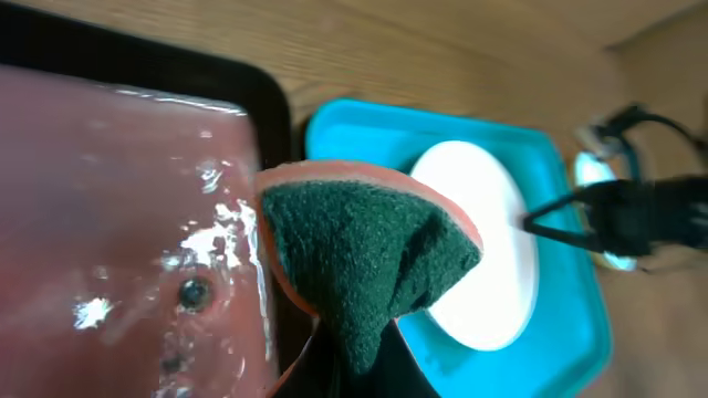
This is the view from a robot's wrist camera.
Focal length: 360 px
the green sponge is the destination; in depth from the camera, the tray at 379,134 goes closer
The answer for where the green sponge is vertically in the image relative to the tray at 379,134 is down.
